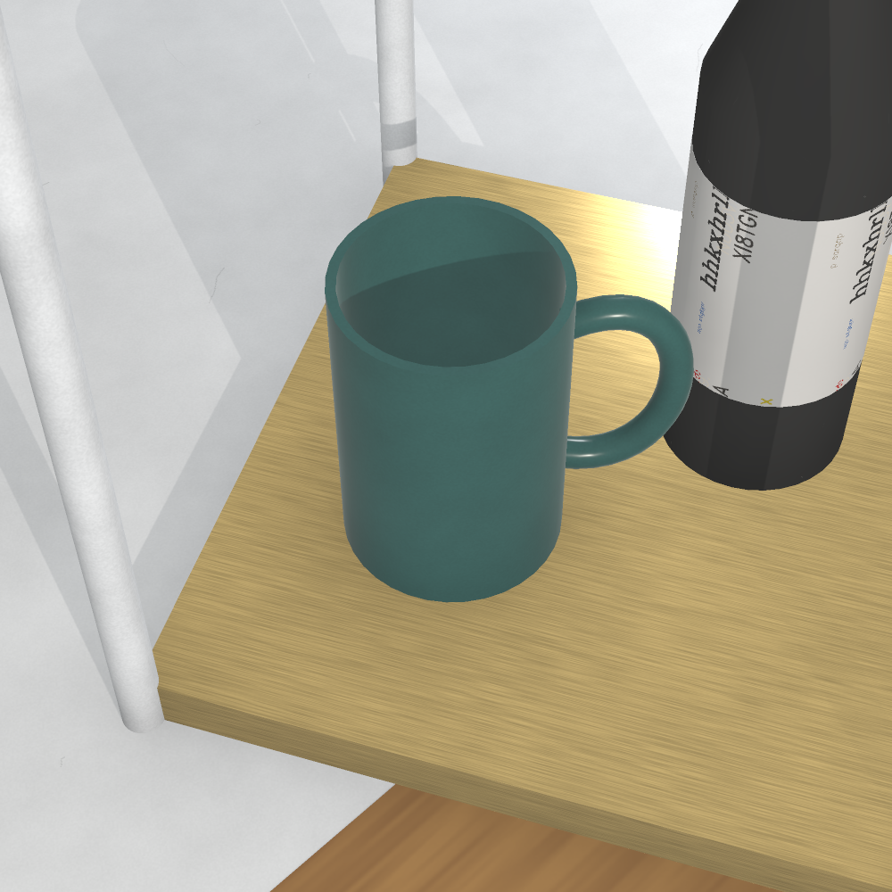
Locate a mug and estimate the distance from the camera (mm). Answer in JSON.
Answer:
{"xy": [479, 432], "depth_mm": 489}

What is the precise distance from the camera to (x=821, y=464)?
1.890 ft

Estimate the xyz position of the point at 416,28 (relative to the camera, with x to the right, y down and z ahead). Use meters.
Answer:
(-0.012, -0.173, 0.755)

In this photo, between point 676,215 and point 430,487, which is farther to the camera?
point 676,215

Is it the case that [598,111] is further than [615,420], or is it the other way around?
[598,111]

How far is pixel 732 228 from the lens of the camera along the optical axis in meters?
0.499

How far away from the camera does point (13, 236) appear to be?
386mm

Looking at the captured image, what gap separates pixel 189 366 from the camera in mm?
635

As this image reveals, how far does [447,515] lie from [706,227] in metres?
0.108

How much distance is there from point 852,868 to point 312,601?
173 mm

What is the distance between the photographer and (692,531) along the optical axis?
0.565 metres

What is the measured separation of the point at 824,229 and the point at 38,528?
267 millimetres

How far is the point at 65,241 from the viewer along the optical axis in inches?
26.58

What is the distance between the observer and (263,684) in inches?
20.87

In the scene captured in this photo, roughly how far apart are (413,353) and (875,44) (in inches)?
6.70

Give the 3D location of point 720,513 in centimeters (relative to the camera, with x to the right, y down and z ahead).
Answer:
(8.5, 2.1, 56.9)

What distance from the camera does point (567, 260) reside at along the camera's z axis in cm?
49.7
